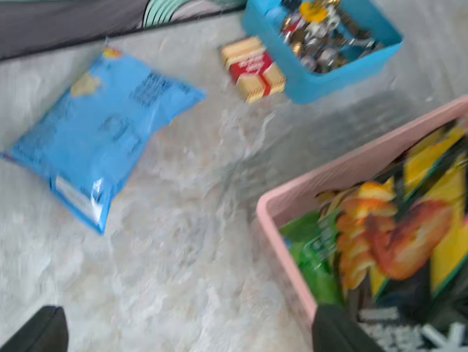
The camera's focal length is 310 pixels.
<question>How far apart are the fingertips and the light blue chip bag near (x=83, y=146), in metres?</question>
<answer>0.273 m.</answer>
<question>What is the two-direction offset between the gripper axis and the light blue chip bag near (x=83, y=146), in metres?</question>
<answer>Left by 0.116 m and down by 0.064 m.</answer>
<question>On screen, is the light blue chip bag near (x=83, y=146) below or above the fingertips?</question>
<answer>Above.</answer>
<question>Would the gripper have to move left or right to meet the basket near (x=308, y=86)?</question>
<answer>Right.</answer>
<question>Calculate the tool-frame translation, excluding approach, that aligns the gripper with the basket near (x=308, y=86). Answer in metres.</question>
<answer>Right by 0.171 m and down by 0.038 m.</answer>
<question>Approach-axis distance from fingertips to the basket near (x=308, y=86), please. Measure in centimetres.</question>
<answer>36.5 cm.</answer>
